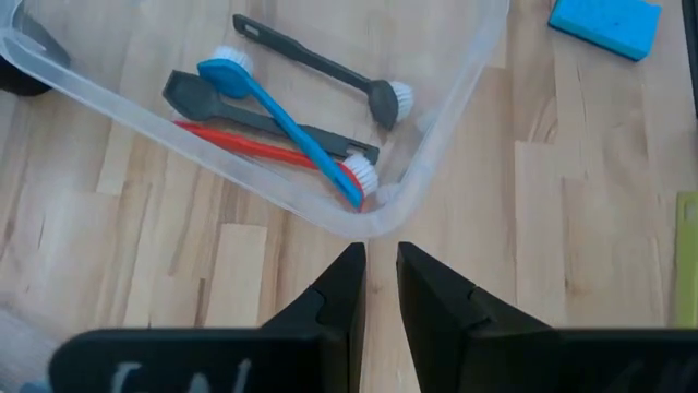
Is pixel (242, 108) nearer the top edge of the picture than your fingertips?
yes
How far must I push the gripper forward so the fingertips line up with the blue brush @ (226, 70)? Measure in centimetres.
23.7 centimetres
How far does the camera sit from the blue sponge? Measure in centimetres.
36.7 centimetres
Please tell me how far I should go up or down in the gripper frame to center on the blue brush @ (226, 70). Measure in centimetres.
up by 5.7 centimetres
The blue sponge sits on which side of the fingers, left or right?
right
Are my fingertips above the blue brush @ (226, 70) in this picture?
no
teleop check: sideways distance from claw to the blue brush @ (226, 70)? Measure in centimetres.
left by 12.3 centimetres
